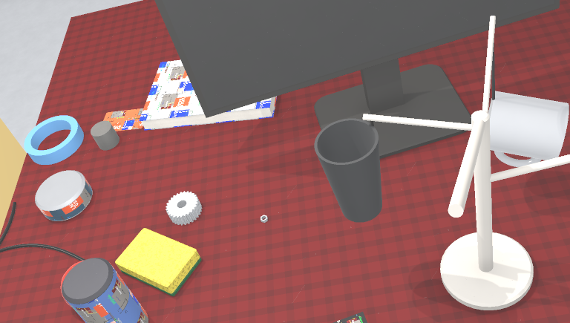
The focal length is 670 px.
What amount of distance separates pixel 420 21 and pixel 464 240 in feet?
1.03

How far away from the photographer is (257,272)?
90.5cm

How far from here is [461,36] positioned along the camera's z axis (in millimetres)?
967

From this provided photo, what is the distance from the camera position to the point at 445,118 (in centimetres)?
100.6

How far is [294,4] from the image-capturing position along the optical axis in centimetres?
88.0

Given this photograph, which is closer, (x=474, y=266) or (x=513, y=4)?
(x=474, y=266)

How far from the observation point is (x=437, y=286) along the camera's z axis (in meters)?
0.82

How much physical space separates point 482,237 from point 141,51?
0.84 metres

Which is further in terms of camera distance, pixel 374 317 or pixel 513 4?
pixel 513 4

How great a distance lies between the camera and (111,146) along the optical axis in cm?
115.7

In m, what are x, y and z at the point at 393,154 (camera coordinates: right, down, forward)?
(0.162, -0.011, 0.990)

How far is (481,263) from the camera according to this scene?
2.614ft

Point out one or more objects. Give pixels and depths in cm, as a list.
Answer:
- sponge (159, 261): 92.4 cm
- cylinder (105, 135): 113.8 cm
- can (105, 302): 79.9 cm
- gear (183, 208): 99.3 cm

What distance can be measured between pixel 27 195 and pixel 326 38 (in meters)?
0.58

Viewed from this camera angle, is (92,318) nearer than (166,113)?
Yes

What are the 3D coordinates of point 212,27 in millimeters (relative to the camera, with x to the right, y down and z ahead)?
(-95, -177, 880)

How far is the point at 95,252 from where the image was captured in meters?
1.00

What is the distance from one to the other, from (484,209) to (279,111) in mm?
481
